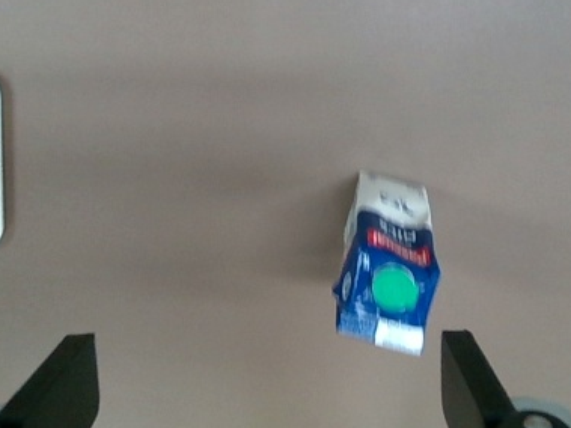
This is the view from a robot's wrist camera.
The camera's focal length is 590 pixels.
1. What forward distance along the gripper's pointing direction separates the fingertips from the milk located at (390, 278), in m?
0.282 metres
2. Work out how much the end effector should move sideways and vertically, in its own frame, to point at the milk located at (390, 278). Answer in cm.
7.8 centimetres right and 9.0 centimetres down
